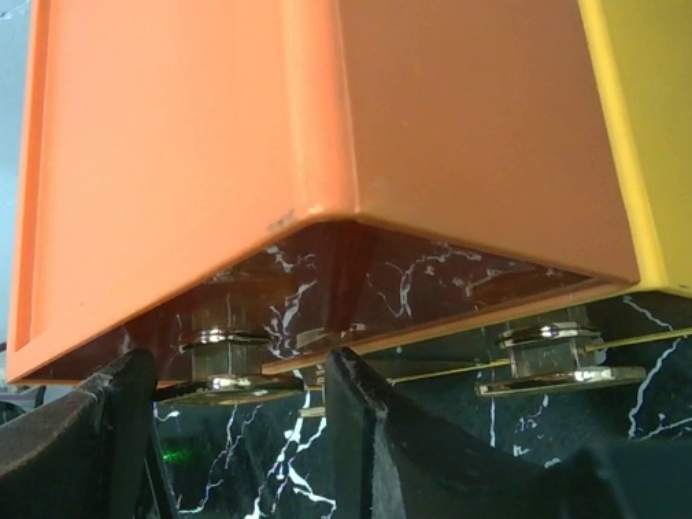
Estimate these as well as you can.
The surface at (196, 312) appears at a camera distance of 10.4 cm.
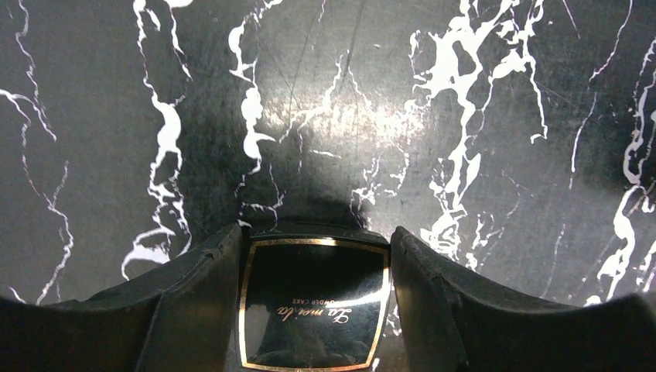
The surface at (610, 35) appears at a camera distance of 17.3 cm.
